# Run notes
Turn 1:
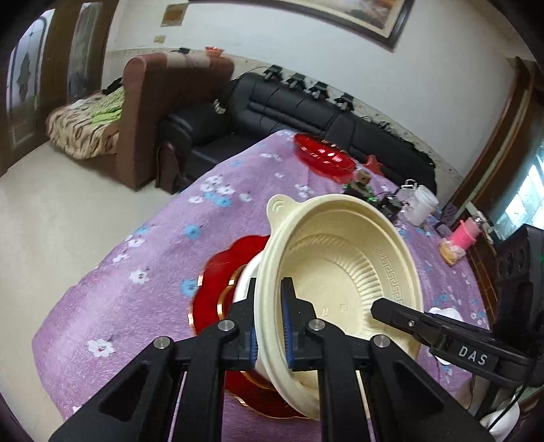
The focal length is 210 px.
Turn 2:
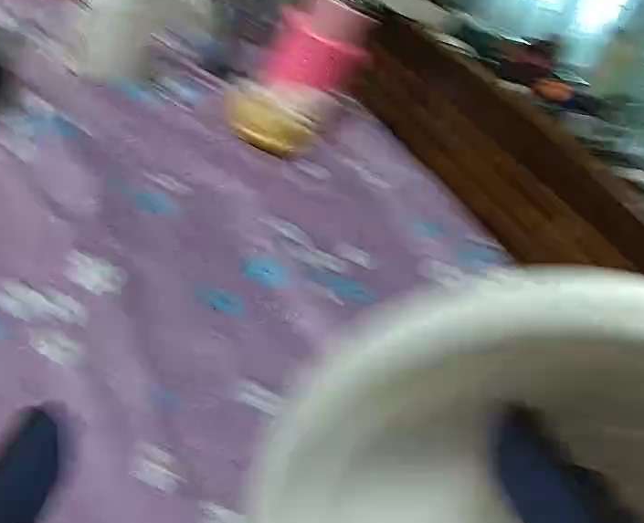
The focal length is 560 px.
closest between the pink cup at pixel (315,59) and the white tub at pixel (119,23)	the white tub
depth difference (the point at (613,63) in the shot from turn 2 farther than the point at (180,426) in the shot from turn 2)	866 mm
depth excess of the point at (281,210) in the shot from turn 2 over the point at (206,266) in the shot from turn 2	95 mm
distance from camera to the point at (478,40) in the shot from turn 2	1269 mm
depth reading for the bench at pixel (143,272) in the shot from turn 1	189 mm
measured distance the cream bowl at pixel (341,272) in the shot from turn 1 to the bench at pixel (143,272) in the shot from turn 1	198 mm
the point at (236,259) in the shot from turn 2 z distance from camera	374 mm
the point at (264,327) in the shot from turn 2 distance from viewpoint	336 mm
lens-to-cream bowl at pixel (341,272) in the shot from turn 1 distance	164 mm
